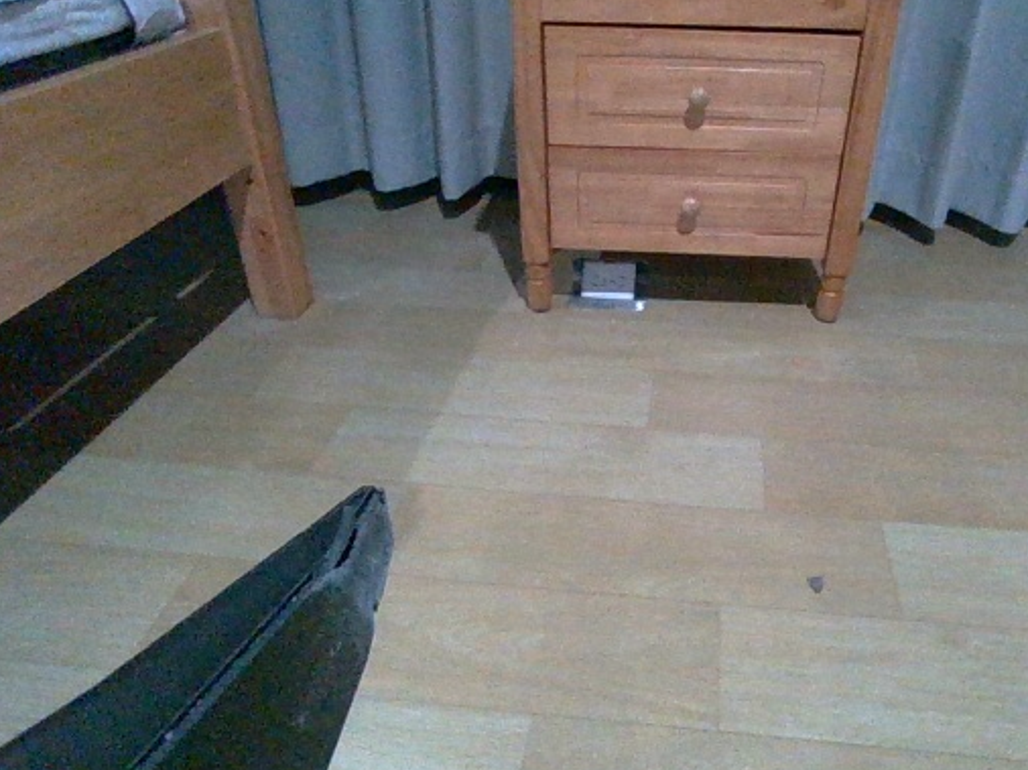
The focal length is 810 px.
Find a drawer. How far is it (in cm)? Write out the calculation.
Location: (626, 86)
Edge pixels: (547, 84), (850, 94)
Apparent size = sqrt((850 - 547)**2 + (94 - 84)**2) = 303 px
Real size ~ 36.2 cm
Depth = focal length * real size / apparent size = 810 * 36.2 / 303 = 96.8 cm
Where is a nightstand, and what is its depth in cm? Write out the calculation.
Location: (703, 61)
Edge pixels: (517, 108), (878, 121)
Apparent size = sqrt((878 - 517)**2 + (121 - 108)**2) = 361 px
Real size ~ 43.9 cm
Depth = focal length * real size / apparent size = 810 * 43.9 / 361 = 98.5 cm
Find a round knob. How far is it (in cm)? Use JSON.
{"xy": [689, 210], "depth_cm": 105.0}
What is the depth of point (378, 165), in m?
1.35
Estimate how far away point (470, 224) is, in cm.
144.9
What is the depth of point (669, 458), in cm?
91.3
